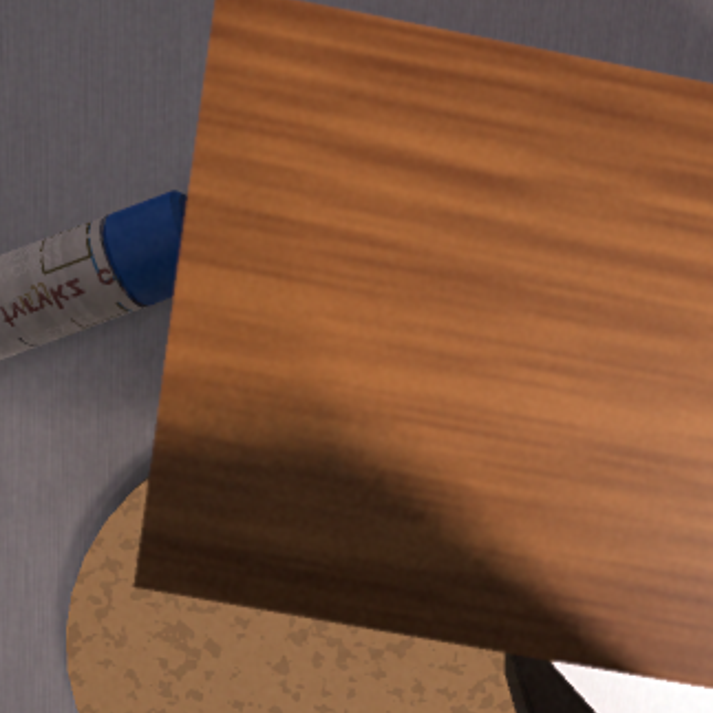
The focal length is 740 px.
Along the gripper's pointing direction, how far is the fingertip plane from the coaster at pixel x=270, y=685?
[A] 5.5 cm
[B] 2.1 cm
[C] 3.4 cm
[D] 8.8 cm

[B]

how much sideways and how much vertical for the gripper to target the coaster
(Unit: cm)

right by 0.1 cm, down by 1.9 cm

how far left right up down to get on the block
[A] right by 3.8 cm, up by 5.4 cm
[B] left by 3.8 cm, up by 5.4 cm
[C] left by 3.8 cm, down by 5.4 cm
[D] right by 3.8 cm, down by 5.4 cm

[A]

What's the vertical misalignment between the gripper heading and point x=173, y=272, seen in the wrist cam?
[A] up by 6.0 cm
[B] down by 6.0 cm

[A]

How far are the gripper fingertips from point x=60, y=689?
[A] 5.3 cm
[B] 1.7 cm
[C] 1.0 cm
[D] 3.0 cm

[A]

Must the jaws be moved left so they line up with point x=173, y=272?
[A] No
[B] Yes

[B]

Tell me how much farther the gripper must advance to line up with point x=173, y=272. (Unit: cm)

0.7 cm

